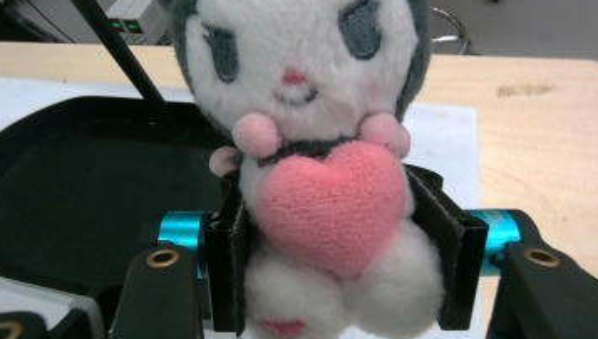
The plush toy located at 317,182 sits 7 centimetres from the camera.
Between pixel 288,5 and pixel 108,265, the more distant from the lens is pixel 108,265.
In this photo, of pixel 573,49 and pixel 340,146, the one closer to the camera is pixel 340,146.
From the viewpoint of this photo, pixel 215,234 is 7 centimetres away.
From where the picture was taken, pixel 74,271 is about 25 centimetres away.
